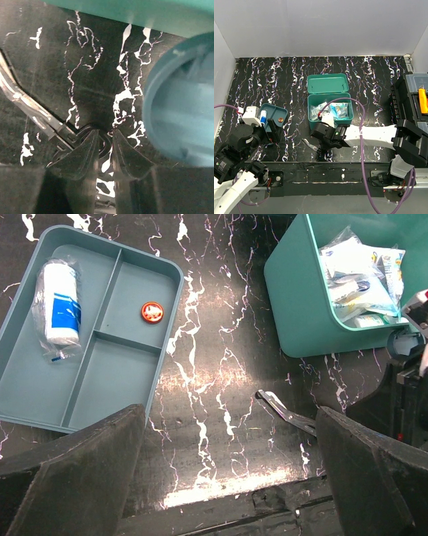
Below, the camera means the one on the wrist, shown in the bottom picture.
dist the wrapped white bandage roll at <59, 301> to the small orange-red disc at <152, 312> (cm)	10
